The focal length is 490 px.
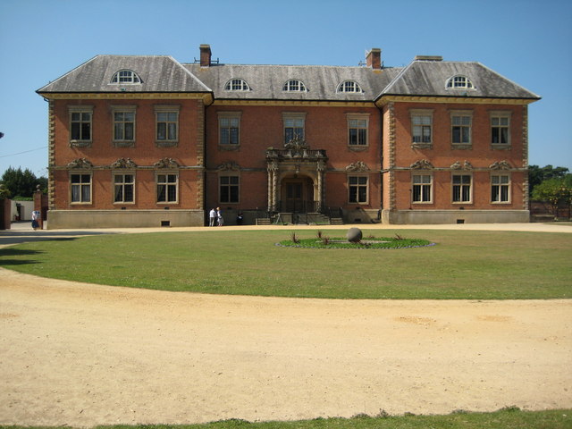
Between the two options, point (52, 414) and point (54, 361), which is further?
point (54, 361)

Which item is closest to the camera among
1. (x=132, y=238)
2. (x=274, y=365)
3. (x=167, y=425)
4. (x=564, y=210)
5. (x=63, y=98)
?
(x=167, y=425)

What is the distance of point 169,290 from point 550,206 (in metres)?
49.5

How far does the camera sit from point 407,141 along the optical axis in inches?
1609

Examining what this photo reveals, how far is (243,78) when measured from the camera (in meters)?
43.3

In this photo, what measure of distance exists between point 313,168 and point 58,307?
32897 mm

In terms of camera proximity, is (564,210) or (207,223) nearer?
(207,223)

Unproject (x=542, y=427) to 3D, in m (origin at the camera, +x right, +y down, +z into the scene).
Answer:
(2.39, 1.99, 4.62)

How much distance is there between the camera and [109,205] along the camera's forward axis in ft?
128

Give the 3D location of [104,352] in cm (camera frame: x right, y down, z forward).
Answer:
(-247, 187, 671)

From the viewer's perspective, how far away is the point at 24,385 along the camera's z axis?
562 cm

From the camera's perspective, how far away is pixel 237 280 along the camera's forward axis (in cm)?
1241

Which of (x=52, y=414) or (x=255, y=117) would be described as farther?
(x=255, y=117)

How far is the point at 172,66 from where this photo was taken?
40.4 meters

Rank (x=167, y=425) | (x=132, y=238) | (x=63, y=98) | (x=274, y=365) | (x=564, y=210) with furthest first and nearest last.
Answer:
1. (x=564, y=210)
2. (x=63, y=98)
3. (x=132, y=238)
4. (x=274, y=365)
5. (x=167, y=425)

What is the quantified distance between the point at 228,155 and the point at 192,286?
3148 centimetres

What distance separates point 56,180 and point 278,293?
110 feet

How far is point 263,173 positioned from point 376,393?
122 feet

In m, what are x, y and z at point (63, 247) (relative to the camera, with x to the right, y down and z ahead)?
(-9.51, 1.40, 21.19)

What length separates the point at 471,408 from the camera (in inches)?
203

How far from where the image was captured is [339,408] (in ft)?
17.0

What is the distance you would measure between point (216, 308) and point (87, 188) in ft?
110

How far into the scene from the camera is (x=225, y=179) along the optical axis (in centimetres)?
4222
